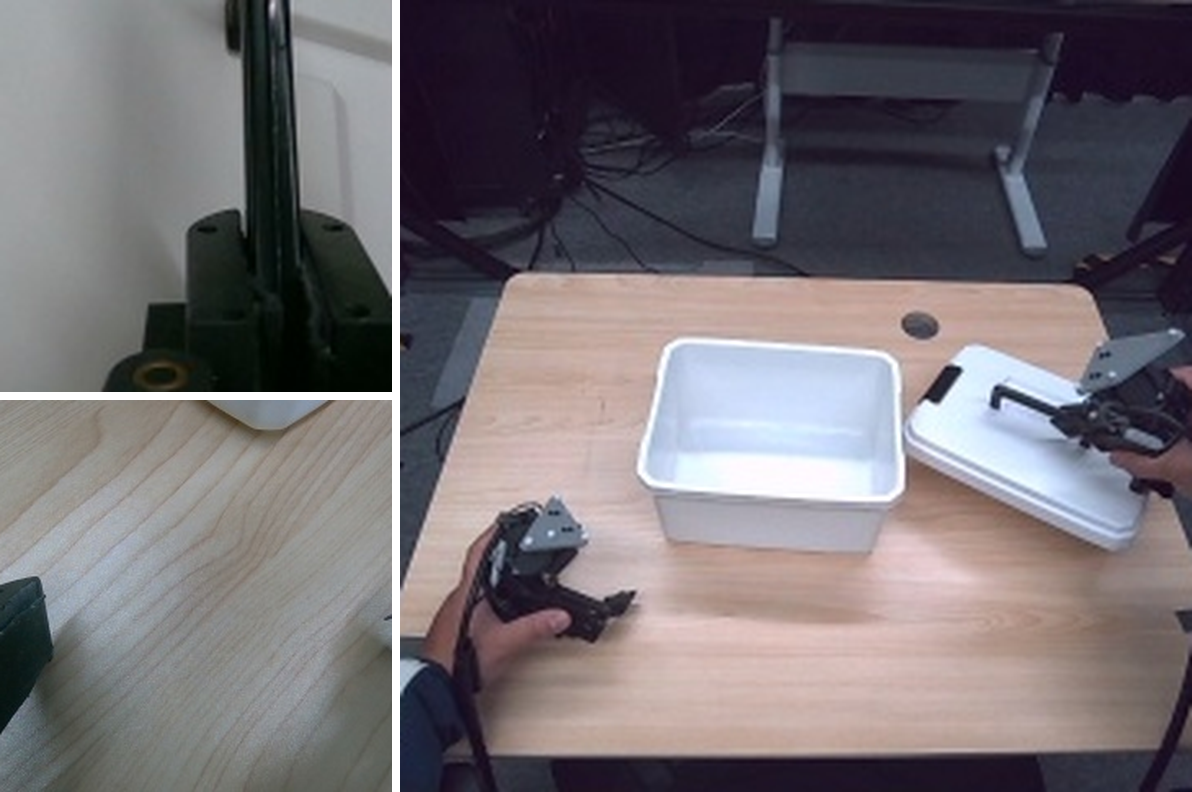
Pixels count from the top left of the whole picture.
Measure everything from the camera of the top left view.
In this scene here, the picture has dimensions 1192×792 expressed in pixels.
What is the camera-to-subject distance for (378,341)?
0.076m

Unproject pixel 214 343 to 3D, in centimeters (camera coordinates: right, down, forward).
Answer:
(0.2, 1.7, 7.7)

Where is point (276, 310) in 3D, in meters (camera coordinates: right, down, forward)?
(0.011, 0.015, 0.088)

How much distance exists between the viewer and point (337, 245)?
0.310 feet

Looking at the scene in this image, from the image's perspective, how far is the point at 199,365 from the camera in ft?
0.236

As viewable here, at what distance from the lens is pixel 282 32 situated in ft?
0.322

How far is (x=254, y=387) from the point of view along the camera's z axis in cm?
7.7

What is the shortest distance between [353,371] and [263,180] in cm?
3.0

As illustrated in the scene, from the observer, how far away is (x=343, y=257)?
91 millimetres

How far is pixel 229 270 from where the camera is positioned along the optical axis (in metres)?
0.090

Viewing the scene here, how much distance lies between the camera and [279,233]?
0.304 ft
